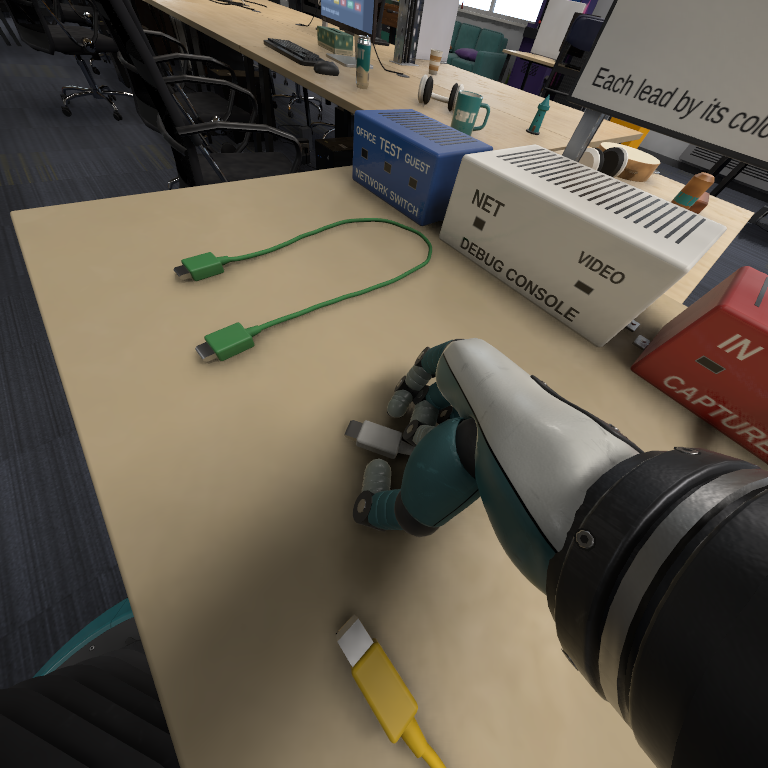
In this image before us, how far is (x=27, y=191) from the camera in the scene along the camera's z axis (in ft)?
5.489

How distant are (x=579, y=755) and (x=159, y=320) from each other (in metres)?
0.356

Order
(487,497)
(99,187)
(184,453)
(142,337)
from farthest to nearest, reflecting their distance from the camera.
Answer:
(99,187)
(142,337)
(184,453)
(487,497)

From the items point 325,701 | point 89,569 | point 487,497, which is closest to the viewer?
point 487,497

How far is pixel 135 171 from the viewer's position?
6.527 ft

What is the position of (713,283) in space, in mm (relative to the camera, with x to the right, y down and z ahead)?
(2693, -821, 2244)

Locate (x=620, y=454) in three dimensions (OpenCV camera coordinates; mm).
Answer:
(58, 17, 68)

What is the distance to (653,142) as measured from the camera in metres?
4.486

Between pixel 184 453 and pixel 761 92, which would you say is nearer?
pixel 184 453

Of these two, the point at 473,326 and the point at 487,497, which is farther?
the point at 473,326

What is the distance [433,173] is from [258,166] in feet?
4.415

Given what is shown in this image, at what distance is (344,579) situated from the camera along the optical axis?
0.469 feet

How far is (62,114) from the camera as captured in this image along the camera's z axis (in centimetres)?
237.3

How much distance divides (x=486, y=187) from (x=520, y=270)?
9.2 centimetres

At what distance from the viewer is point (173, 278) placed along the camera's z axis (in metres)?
0.252

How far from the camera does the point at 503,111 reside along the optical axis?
1267 mm

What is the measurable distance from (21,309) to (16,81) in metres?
3.598

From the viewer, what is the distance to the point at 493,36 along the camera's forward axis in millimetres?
5095

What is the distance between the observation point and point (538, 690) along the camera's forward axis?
129 mm

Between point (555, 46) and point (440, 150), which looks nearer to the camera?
point (440, 150)

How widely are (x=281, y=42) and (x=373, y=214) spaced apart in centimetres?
183.7

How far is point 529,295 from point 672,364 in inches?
5.39

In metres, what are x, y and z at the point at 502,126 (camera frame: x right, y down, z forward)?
(0.471, -1.023, 1.091)
